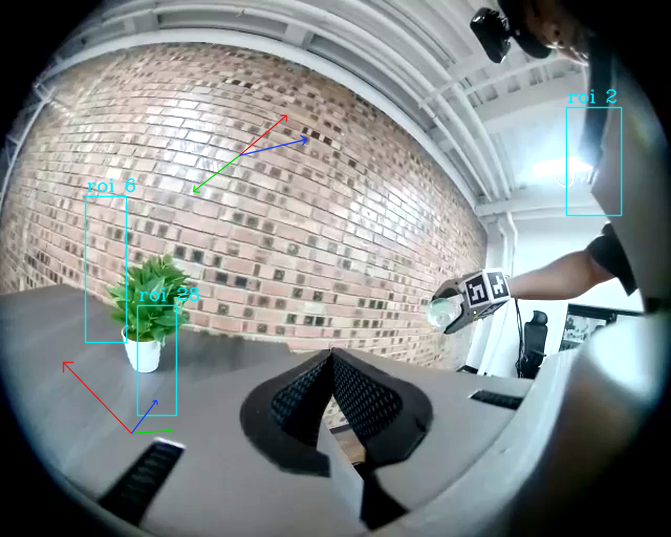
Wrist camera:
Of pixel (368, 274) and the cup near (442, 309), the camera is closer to the cup near (442, 309).
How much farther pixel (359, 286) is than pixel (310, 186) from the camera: 14.9 centimetres.
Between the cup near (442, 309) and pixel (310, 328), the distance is 56.1 centimetres.
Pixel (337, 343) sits 78.3 centimetres from the camera.
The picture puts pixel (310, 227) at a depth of 69.2 centimetres.
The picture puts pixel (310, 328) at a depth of 71.3 centimetres.
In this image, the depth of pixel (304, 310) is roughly 69.6 centimetres.
